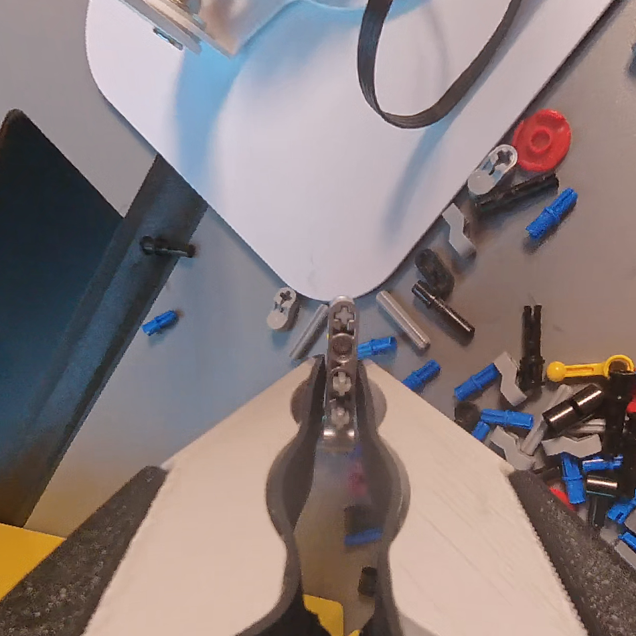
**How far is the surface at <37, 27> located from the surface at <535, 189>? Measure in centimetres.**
roughly 22.6 cm

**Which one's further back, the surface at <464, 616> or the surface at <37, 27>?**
the surface at <37, 27>

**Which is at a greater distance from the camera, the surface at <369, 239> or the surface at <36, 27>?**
the surface at <36, 27>

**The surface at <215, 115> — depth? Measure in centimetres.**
roughly 21.6 cm

